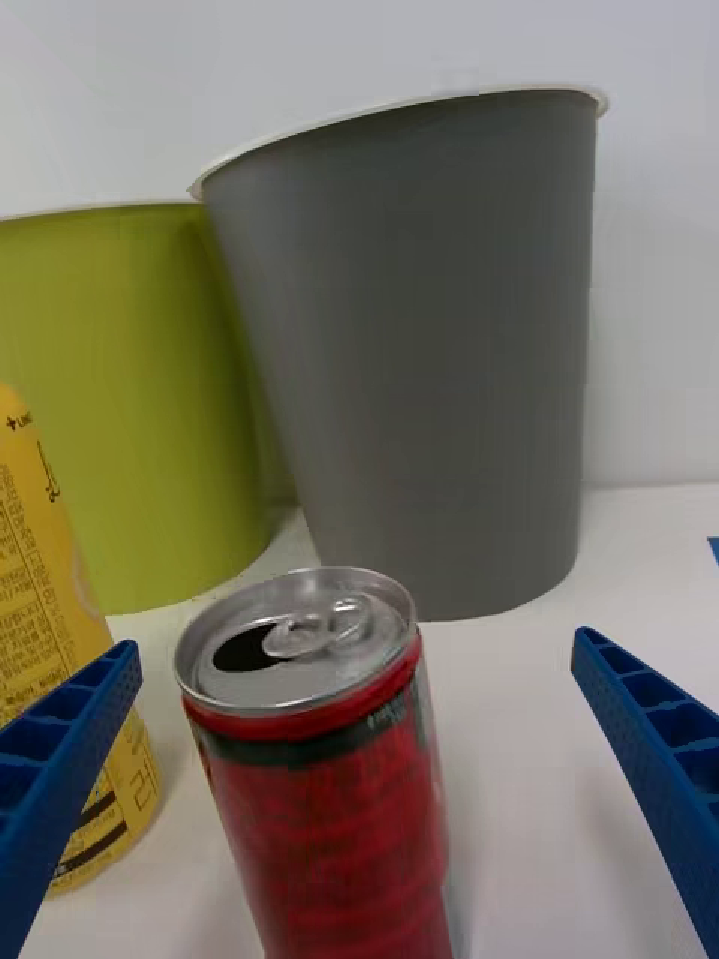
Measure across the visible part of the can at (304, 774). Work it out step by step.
Real span ≈ 4.9 cm
Opposite edges: (210, 789), (436, 755)
Apparent span = √((436 − 210)² + (789 − 755)²) = 229 px
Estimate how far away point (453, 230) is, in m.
0.225
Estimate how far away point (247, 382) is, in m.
0.396
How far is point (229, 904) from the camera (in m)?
0.178
